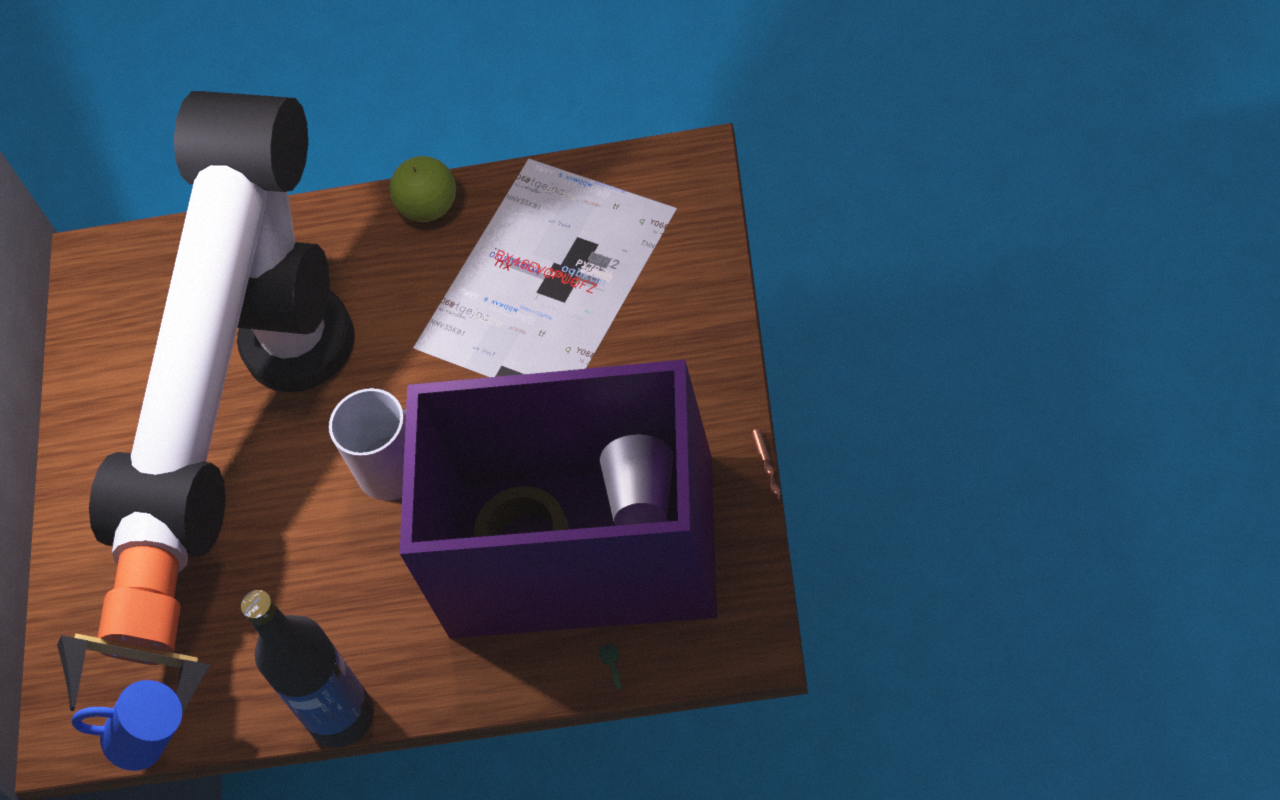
Camera-to-cup @ 637,479 range? [cm] 229
i need the depth for the bottle @ 308,673
[cm] 218
Give an estimate of the distance between the bottle @ 308,673 and the cup @ 637,479. [cm] 40
